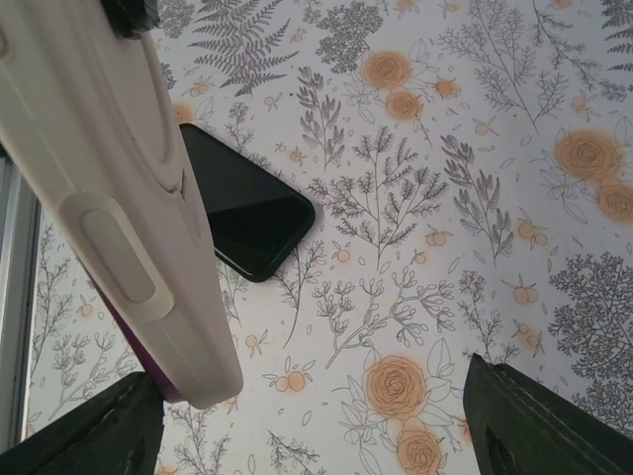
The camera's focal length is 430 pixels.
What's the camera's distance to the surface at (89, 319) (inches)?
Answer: 12.7in
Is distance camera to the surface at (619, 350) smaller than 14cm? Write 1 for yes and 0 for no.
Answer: 0
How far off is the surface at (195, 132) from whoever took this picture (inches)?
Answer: 14.2in
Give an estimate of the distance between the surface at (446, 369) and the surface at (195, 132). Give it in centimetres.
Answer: 27.0cm
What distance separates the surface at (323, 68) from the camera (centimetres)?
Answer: 37.7cm
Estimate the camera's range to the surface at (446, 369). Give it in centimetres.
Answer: 27.4cm
